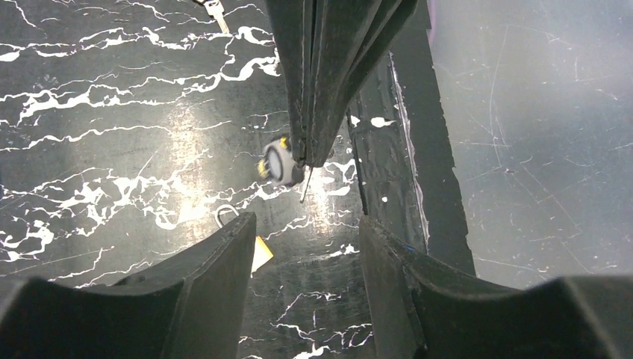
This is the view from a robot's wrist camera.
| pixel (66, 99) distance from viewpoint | 32 cm |
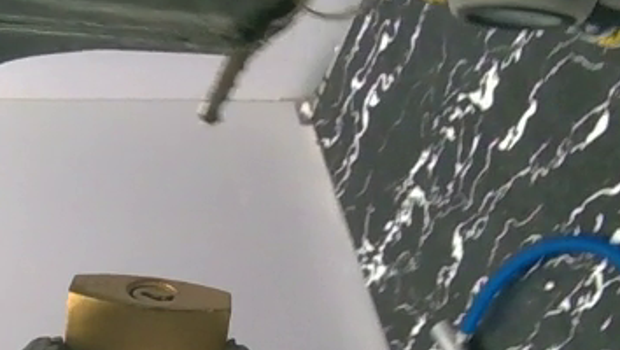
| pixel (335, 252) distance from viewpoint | 93 cm |
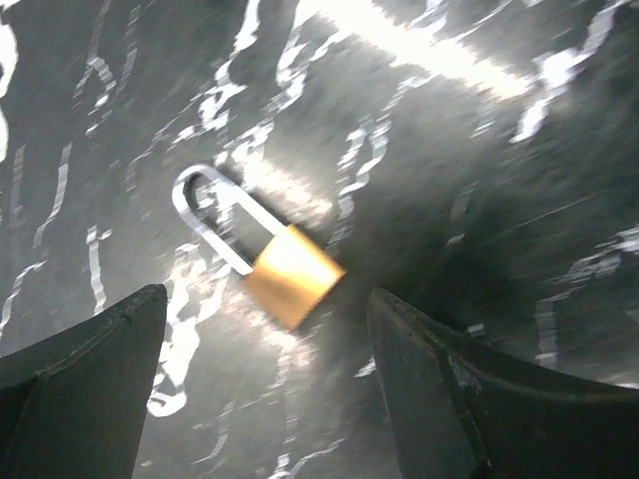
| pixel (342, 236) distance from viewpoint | 16 cm |
